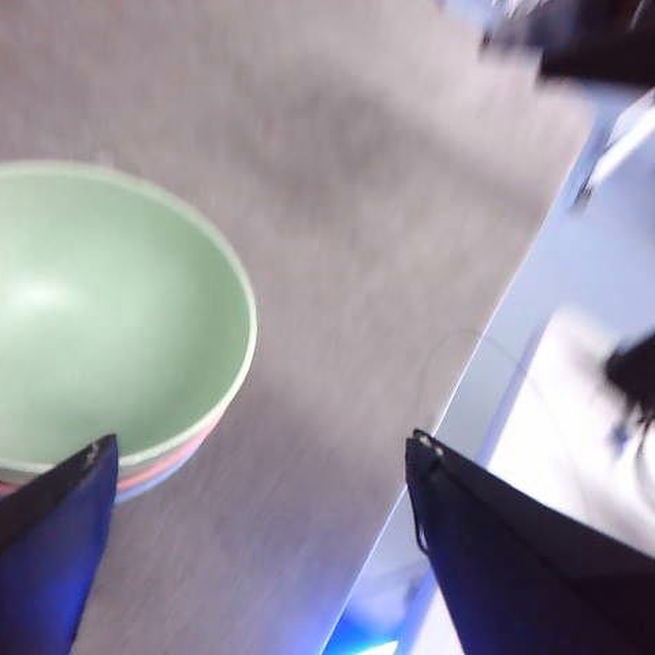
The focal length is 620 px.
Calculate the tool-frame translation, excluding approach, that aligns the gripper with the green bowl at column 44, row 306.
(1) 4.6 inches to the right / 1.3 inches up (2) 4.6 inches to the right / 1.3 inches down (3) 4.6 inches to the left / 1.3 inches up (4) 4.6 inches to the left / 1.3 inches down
(4)
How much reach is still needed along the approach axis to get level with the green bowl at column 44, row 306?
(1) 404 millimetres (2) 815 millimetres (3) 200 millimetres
(3)
